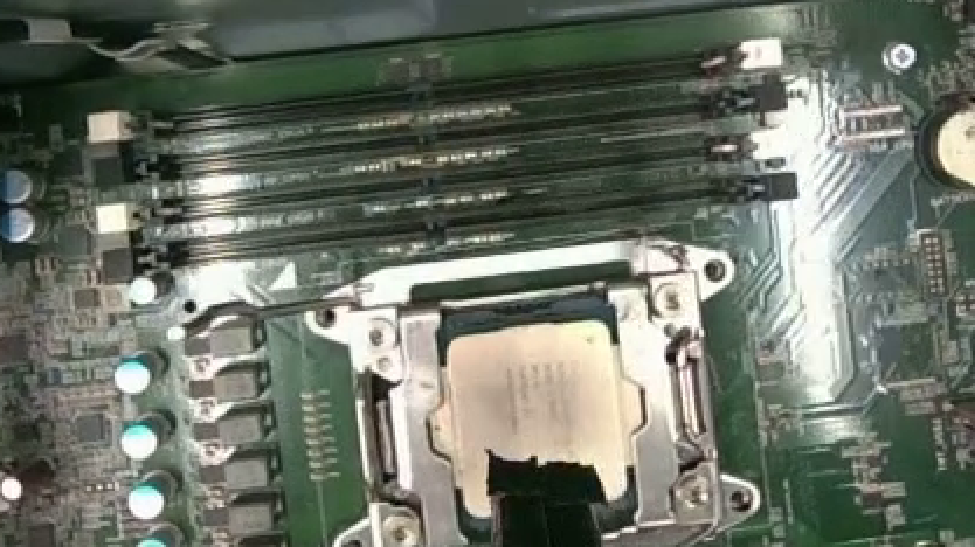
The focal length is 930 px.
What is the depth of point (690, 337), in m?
0.220
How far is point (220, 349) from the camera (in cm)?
21.6
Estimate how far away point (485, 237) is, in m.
0.224
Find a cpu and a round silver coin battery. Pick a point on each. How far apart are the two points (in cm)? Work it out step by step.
Cpu: pixel (538, 389), depth ≈ 21.6 cm
Round silver coin battery: pixel (969, 139), depth ≈ 22.3 cm
Offset in the image plane ≈ 12.0 cm
Depth offset = 22.3 - 21.6 = 0.7 cm
Distance = √(offset in the image plane² + depth offset²) = √(12.0² + 0.7²) = 12.0 cm
